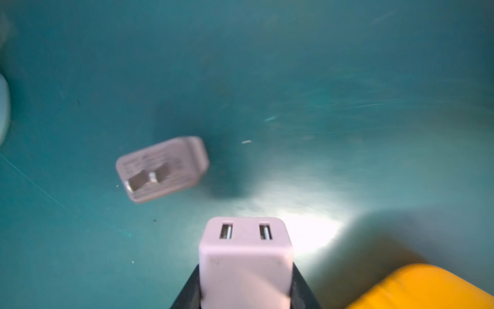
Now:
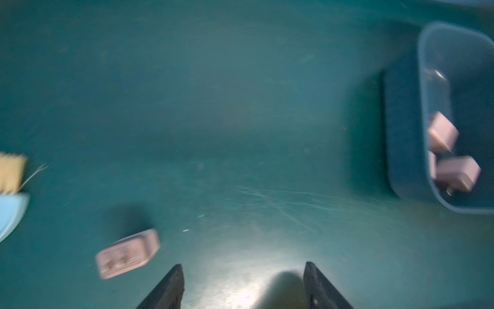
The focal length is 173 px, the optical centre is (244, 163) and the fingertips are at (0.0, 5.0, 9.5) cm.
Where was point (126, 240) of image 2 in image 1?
[161, 144]
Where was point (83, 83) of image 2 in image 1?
out of view
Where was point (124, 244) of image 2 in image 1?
[159, 149]
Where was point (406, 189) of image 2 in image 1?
out of view
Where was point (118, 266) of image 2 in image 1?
[154, 185]
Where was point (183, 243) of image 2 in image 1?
[243, 162]
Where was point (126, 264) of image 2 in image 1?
[165, 181]
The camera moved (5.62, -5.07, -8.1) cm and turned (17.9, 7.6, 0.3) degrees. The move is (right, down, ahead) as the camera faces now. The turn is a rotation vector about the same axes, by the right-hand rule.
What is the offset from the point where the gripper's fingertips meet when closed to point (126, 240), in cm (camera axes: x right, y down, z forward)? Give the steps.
In image 1: (161, 144)
Lens distortion: small, but non-square pixels can throw off triangulation
Estimated depth: about 16.6 cm
Right of the camera: about -11.3 cm
Down from the camera: about 6.9 cm
From the fingertips = (right, down, depth) - fingertips = (-11.3, 6.9, 16.6) - (0.0, 5.0, 9.5) = (-11.3, 1.9, 7.1) cm
Would closing now pinch that exact spot? no
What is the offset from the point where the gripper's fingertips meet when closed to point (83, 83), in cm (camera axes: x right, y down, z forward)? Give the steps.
In image 1: out of view, so can't triangulate
Estimated depth: about 20.6 cm
Right of the camera: about -19.2 cm
Down from the camera: about -9.0 cm
From the fingertips = (right, down, depth) - fingertips = (-19.2, -9.0, 20.6) - (0.0, 5.0, 9.5) = (-19.2, -14.0, 11.1) cm
Would closing now pinch that exact spot? no
